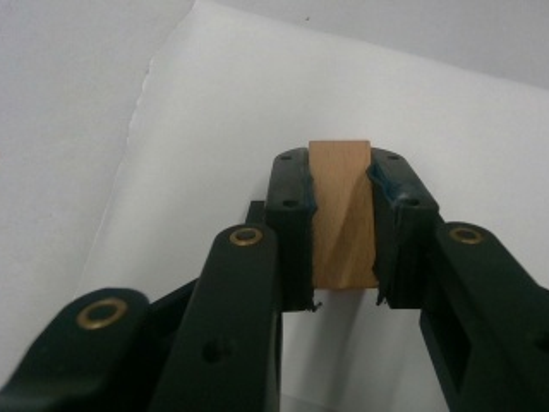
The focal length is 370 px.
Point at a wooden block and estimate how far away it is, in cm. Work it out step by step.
Position in the image: (343, 213)
Edges: (340, 142), (345, 290)
Size in pixels = sqrt((345 - 340)^2 + (290 - 142)^2) = 148 px
Real size ≈ 3.9 cm
Depth = focal length * real size / size in pixels = 370 * 3.9 / 148 = 9.8 cm
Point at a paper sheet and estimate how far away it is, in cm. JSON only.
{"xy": [501, 172], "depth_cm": 11.4}
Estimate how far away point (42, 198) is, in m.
0.110
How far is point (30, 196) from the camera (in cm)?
11.1
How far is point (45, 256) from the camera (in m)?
0.107
